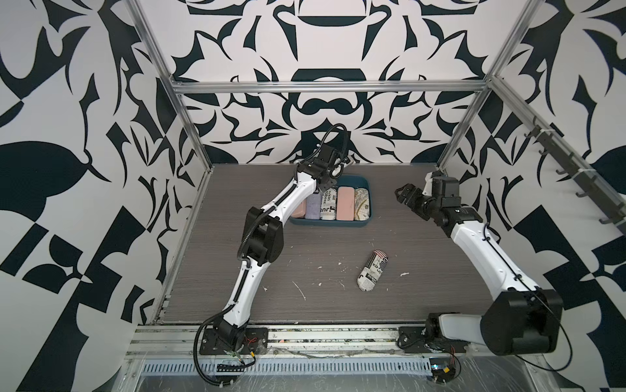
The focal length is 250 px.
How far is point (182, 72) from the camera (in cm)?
91.6
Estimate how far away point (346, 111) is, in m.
1.052
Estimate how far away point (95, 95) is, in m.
0.635
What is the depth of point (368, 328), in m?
0.791
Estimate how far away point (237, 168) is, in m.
1.248
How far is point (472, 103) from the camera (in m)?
1.009
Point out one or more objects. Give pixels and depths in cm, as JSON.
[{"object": "text print glasses case", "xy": [328, 207], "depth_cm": 98.4}, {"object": "map print glasses case", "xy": [362, 197], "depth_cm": 101.5}, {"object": "white slotted cable duct", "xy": [313, 366], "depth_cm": 71.8}, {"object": "aluminium frame back crossbar", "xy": [176, 86], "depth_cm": 93.1}]
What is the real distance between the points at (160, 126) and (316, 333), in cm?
89.6
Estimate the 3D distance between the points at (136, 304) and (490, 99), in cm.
144.3
